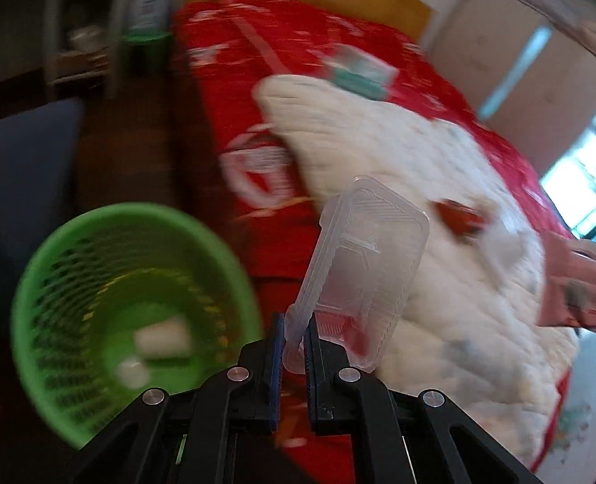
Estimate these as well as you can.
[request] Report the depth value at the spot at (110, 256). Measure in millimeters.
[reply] 298
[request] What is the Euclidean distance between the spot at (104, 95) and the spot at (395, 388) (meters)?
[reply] 1.651
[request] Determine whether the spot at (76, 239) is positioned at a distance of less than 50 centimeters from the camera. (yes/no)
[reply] Yes
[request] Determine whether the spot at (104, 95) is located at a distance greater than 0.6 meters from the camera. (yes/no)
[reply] Yes
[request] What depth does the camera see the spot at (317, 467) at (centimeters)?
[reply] 18.1
